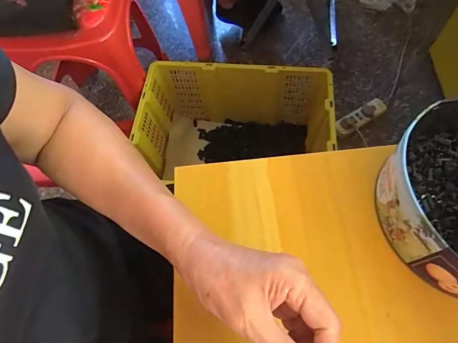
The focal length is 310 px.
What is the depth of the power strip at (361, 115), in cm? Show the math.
Endpoints: (336, 131), (385, 103)
Actual size ≈ 18.2 cm
Size in pixels = √((385 − 336)² + (131 − 103)²) = 56 px
Depth = focal length × actual size ÷ size in pixels = 310 × 18.2 ÷ 56 = 100.8 cm
